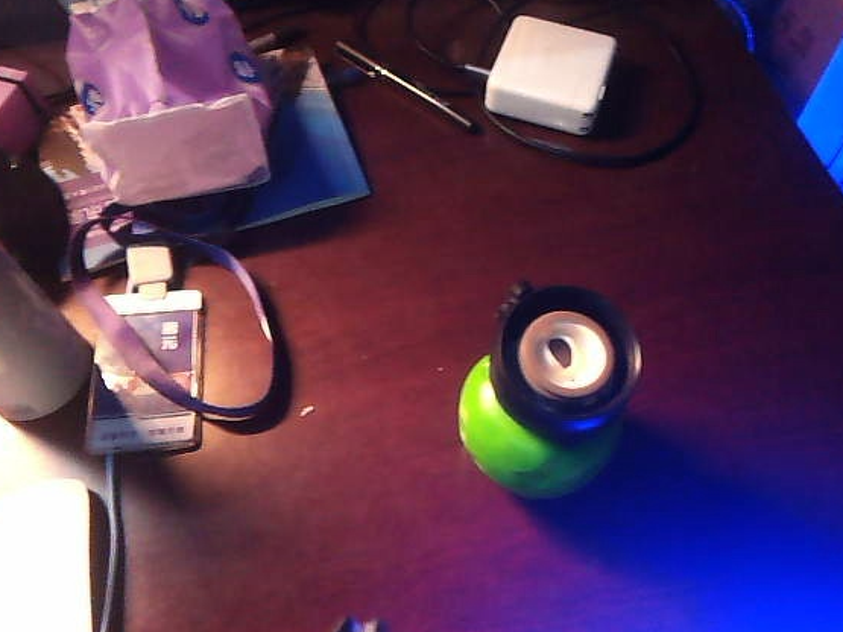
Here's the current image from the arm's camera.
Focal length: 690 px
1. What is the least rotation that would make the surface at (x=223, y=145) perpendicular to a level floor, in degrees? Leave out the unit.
3
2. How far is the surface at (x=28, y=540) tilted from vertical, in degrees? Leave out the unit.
85
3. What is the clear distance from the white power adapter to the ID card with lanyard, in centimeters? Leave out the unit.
21.0
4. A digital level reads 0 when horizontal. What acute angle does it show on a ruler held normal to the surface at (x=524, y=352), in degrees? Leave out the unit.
72
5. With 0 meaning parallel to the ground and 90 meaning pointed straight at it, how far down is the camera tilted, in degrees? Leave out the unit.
58
